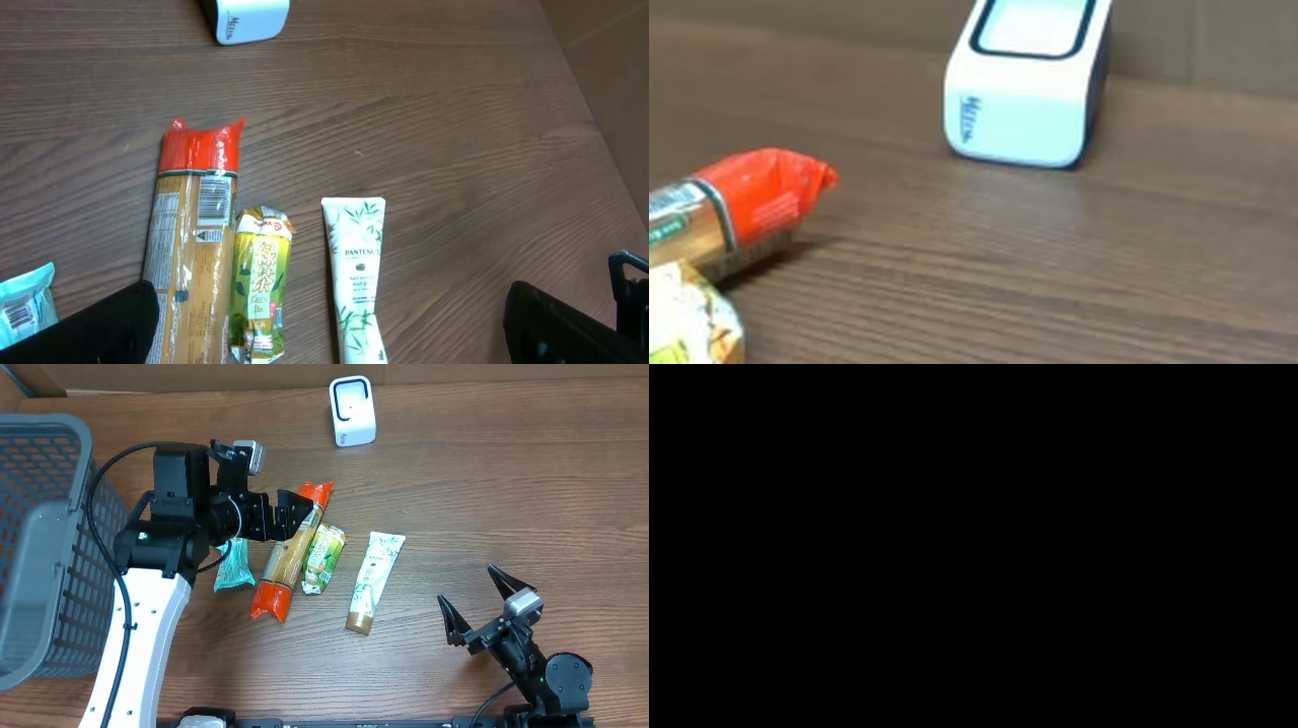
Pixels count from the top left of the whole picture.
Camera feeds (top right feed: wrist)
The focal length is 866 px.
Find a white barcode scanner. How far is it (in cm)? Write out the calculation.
Position in the image: (1025, 70)
Edges: (951, 57), (1101, 77)
Span in pixels = √((1101 − 951)² + (77 − 57)²) = 151 px
Actual span ≈ 9.3 cm
Distance = focal length × actual span / span in pixels = 866 × 9.3 / 151 = 53.3 cm
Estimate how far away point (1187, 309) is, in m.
0.40
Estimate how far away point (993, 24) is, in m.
0.56
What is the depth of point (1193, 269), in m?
0.43
